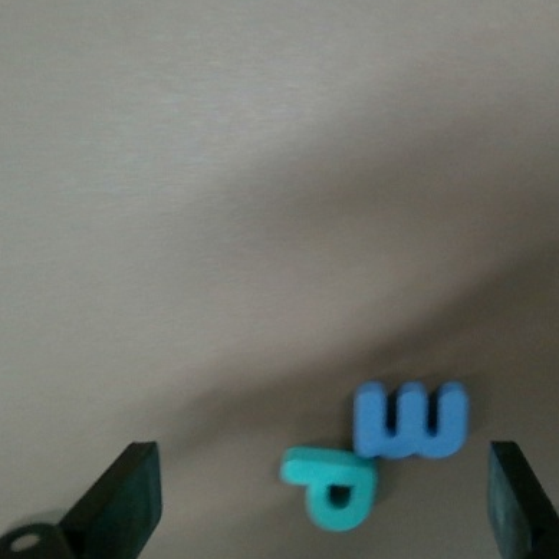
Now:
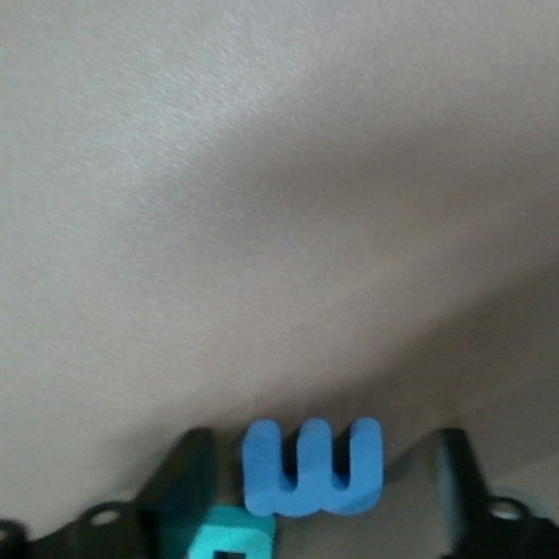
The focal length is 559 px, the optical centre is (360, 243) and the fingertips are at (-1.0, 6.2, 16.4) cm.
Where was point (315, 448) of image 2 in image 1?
[411, 405]
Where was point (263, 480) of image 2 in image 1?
[369, 429]
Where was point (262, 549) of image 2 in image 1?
[366, 483]
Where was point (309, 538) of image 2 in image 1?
[405, 474]
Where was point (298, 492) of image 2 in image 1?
[396, 439]
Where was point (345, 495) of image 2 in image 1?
[434, 442]
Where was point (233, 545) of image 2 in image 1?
[343, 480]
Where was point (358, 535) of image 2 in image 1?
[443, 474]
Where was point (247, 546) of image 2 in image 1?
[355, 481]
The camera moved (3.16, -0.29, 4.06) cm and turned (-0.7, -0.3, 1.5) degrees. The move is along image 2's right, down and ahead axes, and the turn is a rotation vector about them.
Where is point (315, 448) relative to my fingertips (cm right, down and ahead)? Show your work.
Match in image 1: (411, 405)
Lens distortion: small
Without the rotation = (411, 405) rotated by (0.7, 0.3, -1.5) degrees = (418, 396)
Shift in x = 418 - 315 = 103 px
Pixels from centre = 418 - 360 = 58 px
Depth = (focal length * move right - pixels from centre * move ahead) / shift = (559 * 3.16 - 58 * 4.06) / 103 = (1766.44 - 235.48) / 103 = 1530.96 / 103 = 14.9 cm
Right of the camera = (x - centre x) * depth / focal length = (315 - 360) * 14.9 / 559 = -1.2 cm
Down from the camera = (y - centre y) * depth / focal length = (448 - 243) * 14.9 / 559 = 5.5 cm
Offset = (right, down, depth) - fingertips = (-1.2, 5.5, 14.9) - (-1.0, 6.2, 16.4) = (-0.2, -0.7, -1.5) cm
Is that point where the fingertips would close? yes
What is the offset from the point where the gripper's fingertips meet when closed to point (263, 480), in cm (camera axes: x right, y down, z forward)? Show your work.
Match in image 1: (369, 429)
Lens distortion: small
Without the rotation = (369, 429) rotated by (0.7, 0.3, -1.5) degrees = (377, 421)
Shift in x = 377 - 263 = 114 px
Pixels from centre = 377 - 360 = 17 px
Depth = (focal length * move right - pixels from centre * move ahead) / shift = (559 * 3.16 - 17 * 4.06) / 114 = (1766.44 - 69.02) / 114 = 1697.42 / 114 = 14.9 cm
Right of the camera = (x - centre x) * depth / focal length = (263 - 360) * 14.9 / 559 = -2.6 cm
Down from the camera = (y - centre y) * depth / focal length = (480 - 243) * 14.9 / 559 = 6.3 cm
Offset = (right, down, depth) - fingertips = (-2.6, 6.3, 14.9) - (-1.0, 6.2, 16.4) = (-1.6, 0.1, -1.5) cm
Is that point where the fingertips would close? yes
